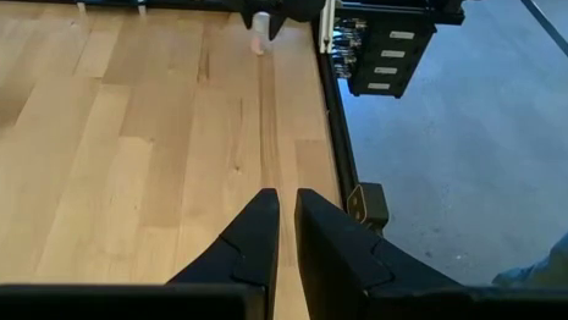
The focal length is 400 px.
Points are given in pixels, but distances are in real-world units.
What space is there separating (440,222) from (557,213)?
49.3 cm

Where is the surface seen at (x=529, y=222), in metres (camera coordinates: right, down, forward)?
(0.927, 0.237, 1.587)

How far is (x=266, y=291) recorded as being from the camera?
2.45 inches

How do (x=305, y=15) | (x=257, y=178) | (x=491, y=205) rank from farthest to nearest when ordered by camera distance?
(x=491, y=205) > (x=305, y=15) > (x=257, y=178)

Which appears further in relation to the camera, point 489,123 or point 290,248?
point 489,123

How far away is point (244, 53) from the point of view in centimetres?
64.8

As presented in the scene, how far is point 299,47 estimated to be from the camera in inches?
26.66

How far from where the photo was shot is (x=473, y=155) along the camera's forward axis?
1777mm

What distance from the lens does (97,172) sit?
470 mm

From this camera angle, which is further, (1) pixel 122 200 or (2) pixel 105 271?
(1) pixel 122 200

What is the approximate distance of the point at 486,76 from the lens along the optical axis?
2164 mm

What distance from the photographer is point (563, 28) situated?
8.452 ft

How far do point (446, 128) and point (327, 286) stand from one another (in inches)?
76.19

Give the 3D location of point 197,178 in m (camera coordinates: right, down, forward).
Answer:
(-0.109, 0.023, 0.487)

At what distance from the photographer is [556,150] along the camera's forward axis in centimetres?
186.4

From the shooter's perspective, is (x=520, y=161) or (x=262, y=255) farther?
(x=520, y=161)

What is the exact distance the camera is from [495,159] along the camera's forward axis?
178.2 cm

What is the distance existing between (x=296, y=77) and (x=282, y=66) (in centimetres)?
3.2

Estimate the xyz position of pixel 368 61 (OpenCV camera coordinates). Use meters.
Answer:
(0.169, -0.200, 0.810)

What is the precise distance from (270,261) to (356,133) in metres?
1.739

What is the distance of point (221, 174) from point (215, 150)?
3.9 centimetres

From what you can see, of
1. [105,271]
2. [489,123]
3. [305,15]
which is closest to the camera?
[105,271]

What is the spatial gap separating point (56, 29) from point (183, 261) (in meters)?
0.475
